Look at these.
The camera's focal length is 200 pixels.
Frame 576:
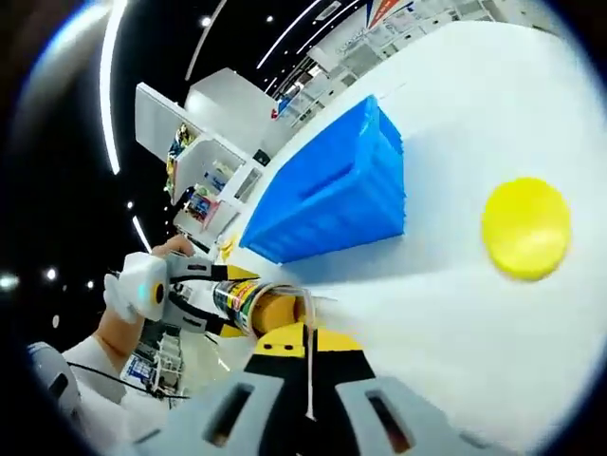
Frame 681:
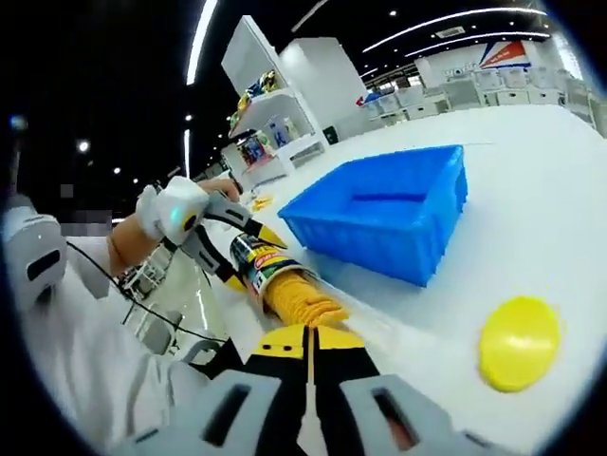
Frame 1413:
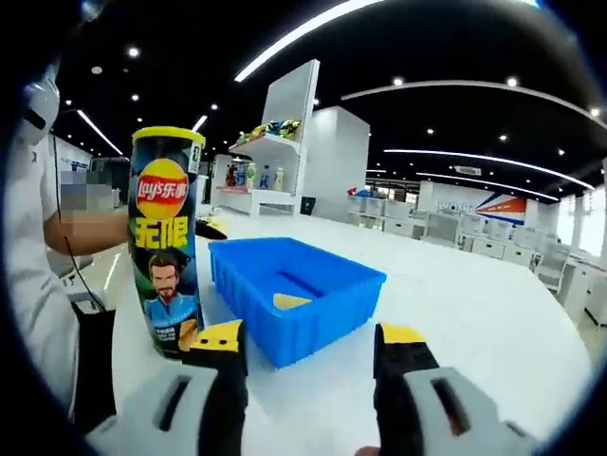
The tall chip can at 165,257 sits 11.6 cm from the camera.
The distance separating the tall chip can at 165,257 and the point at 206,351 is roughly 8.6 cm.
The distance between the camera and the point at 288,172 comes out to 139.8 cm.
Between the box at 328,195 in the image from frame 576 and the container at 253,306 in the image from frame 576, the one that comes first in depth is the box.
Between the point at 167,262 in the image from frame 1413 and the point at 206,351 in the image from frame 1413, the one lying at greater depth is the point at 167,262 in the image from frame 1413.
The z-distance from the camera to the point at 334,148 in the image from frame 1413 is 292.3 cm.
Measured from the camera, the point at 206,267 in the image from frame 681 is 25.2 cm away.
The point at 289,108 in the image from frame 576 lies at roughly 236.4 cm from the camera.
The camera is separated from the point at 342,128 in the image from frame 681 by 257.4 cm.
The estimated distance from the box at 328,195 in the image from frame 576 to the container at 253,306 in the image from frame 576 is 11.0 cm.
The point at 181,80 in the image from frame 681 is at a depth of 191.3 cm.
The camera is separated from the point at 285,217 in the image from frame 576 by 17.6 cm.
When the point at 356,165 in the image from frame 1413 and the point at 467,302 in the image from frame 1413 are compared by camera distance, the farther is the point at 356,165 in the image from frame 1413.
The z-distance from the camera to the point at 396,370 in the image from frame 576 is 9.4 cm.
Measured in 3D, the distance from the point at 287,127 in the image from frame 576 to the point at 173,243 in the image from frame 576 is 280.8 cm.
